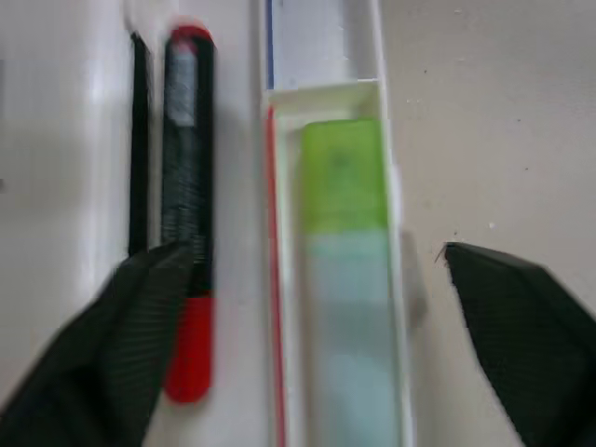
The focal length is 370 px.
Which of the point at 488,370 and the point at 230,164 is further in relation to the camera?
the point at 230,164

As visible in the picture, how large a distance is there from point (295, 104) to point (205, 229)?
5.3 cm

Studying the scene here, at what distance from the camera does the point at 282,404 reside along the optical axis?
0.374ft

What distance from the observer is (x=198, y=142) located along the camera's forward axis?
12.5 cm

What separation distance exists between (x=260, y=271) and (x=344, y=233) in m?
0.03

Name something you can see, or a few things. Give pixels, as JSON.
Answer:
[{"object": "red marker", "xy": [187, 234]}]

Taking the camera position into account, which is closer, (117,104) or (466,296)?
(466,296)

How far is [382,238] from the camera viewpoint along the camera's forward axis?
0.11m

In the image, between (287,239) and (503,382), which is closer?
(503,382)

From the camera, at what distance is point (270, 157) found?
12.6 cm

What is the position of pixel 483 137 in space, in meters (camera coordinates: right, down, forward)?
(0.061, -0.029, 0.119)

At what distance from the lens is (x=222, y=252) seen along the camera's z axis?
12.5 cm

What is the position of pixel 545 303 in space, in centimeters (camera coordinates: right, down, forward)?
(4.5, 1.4, 6.5)

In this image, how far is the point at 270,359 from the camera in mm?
117

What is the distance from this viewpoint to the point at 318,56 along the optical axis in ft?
0.43

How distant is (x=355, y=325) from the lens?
0.11 m

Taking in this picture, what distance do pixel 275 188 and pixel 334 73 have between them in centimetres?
4.6

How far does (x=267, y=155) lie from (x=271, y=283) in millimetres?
43
